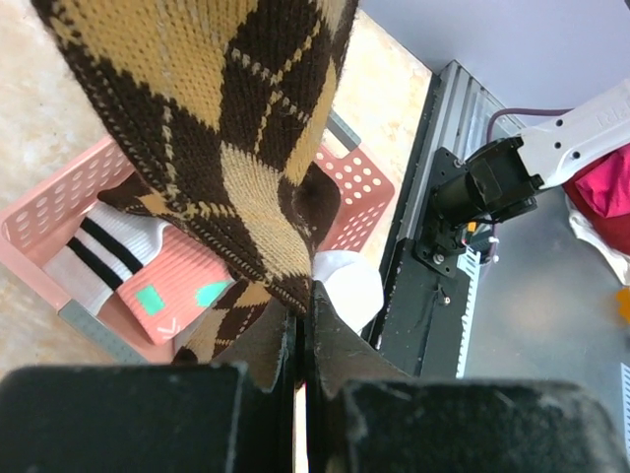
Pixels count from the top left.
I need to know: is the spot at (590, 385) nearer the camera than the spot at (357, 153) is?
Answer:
No
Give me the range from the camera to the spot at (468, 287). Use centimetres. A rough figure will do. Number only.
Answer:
56
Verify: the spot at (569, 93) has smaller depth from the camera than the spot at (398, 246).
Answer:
No
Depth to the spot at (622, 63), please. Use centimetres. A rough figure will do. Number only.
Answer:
66
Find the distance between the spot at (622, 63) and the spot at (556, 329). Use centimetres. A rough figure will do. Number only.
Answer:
42
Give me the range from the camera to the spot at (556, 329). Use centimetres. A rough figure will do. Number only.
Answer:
64
